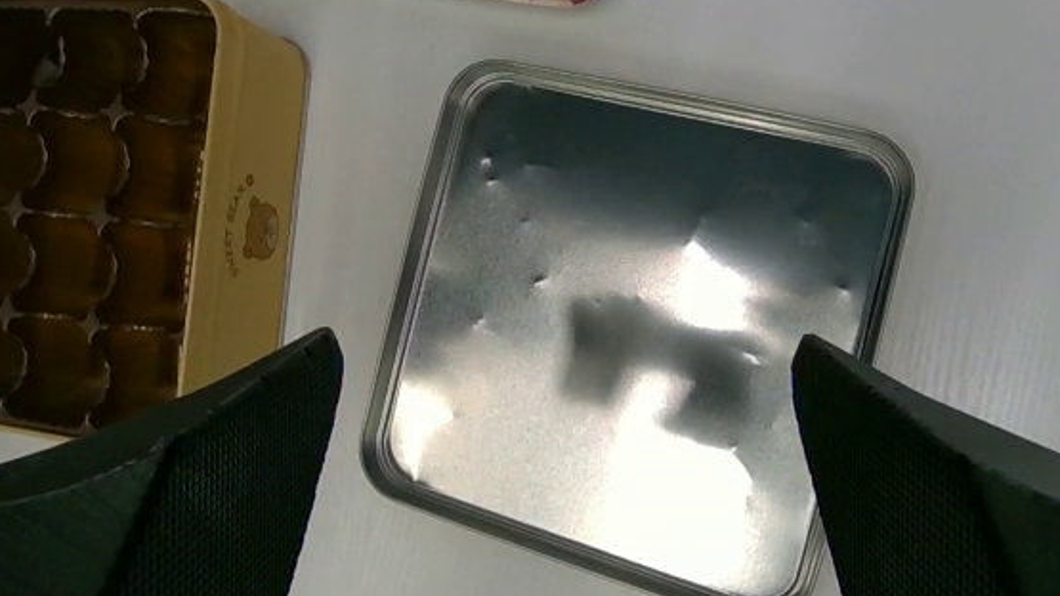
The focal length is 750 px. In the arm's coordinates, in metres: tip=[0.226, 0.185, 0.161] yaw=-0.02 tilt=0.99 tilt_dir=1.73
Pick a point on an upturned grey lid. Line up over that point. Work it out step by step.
Upturned grey lid: pixel (642, 333)
Where the gripper would land: (672, 345)
Gap right in the picture ~ -0.011 m
Gap up in the picture ~ 0.004 m
Picture right, in the arm's axes = (cos(yaw), sin(yaw)) = (cos(-0.02), sin(-0.02)) = (1.000, -0.020)
Picture up, in the arm's axes = (-sin(yaw), cos(yaw)) = (0.020, 1.000)
Move = gap right * picture right + gap up * picture up = -0.011 * (1.000, -0.020) + 0.004 * (0.020, 1.000) = (-0.011, 0.004) m
Goal = tip + move = (0.226, 0.185) + (-0.011, 0.004) = (0.215, 0.189) m
Distance to move = sqrt((-0.011)**2 + 0.004**2) = 0.012 m
Lined up to begin with (within 0.02 m)? 0.012 < 0.02, so yes
